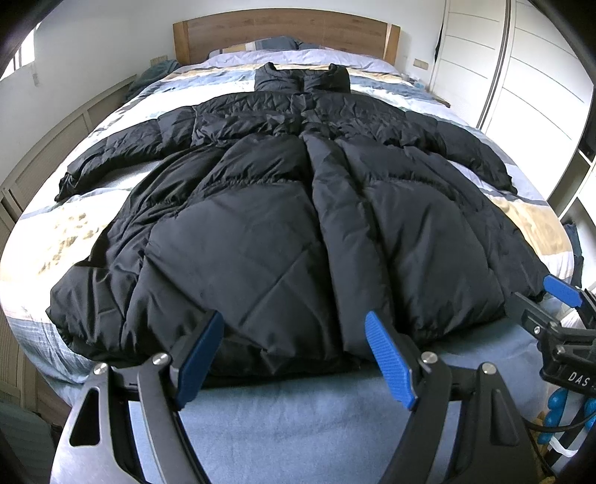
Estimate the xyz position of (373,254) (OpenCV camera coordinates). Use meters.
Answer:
(0.053, 0.003, 0.147)

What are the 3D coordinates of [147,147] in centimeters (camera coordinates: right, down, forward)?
(-25.5, -17.9, 31.0)

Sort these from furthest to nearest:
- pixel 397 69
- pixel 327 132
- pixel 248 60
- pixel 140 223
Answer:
pixel 397 69 > pixel 248 60 > pixel 327 132 > pixel 140 223

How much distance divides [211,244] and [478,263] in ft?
0.717

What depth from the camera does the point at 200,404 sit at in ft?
0.390

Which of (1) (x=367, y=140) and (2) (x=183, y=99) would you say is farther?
(2) (x=183, y=99)

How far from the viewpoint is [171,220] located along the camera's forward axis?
176mm

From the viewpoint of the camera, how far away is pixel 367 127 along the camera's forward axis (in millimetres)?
327

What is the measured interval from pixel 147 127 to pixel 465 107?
204.1 centimetres

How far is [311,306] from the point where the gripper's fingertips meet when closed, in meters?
0.011

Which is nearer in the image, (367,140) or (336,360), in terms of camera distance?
(336,360)

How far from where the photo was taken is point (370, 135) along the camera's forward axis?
319 millimetres

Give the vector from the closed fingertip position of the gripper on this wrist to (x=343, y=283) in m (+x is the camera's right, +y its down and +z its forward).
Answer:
(0.032, -0.013, 0.013)

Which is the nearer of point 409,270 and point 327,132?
point 409,270

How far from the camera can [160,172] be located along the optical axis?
0.236m

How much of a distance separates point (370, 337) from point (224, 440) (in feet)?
0.371

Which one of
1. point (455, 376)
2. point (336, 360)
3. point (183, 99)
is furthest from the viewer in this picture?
point (183, 99)

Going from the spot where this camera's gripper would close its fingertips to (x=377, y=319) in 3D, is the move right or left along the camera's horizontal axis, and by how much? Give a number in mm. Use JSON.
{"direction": "right", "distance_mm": 39}

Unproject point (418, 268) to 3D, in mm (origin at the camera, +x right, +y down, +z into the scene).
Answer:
(93, 14, 155)

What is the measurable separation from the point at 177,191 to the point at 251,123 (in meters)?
0.176

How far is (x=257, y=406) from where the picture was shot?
122mm

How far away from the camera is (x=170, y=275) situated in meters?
0.148

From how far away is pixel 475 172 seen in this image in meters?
0.368

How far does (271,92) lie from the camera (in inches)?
17.97

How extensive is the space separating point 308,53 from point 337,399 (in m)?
1.693

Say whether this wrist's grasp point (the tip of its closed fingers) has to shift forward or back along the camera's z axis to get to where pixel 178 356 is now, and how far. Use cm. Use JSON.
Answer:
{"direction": "back", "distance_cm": 6.2}

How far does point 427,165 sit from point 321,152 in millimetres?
195
